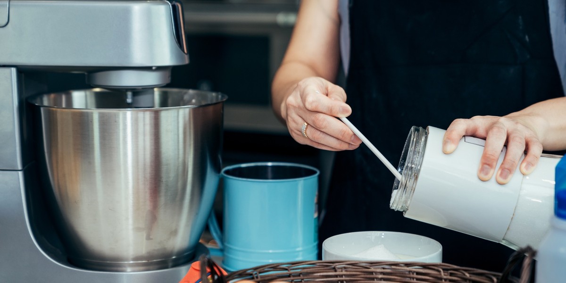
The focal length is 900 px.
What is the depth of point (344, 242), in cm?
99.1
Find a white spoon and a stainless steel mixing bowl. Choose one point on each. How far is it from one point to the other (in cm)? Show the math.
White spoon: pixel (372, 148), depth ~ 97.8 cm
Stainless steel mixing bowl: pixel (130, 173), depth ~ 104.1 cm
Difference in the image plane ~ 27.6 cm
Depth difference = 104.1 - 97.8 = 6.3 cm
Total distance = sqrt(difference in the image plane**2 + depth difference**2) = sqrt(27.6**2 + 6.3**2) = 28.3 cm
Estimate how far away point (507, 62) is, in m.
1.30
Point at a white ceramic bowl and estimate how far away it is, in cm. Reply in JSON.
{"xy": [382, 246], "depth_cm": 99.1}
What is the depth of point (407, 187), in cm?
96.8
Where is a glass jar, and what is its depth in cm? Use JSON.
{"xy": [470, 194], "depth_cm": 93.5}
